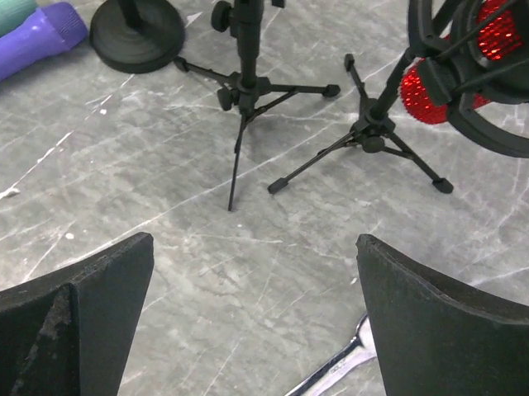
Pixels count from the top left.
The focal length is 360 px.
Would the centre of the photo get closer to the purple microphone if the purple microphone were nudged slightly leftward?
1. yes 2. no
2
After a quarter turn to the right, which edge would the purple microphone be closer to, the top or bottom?
1. top 2. bottom
1
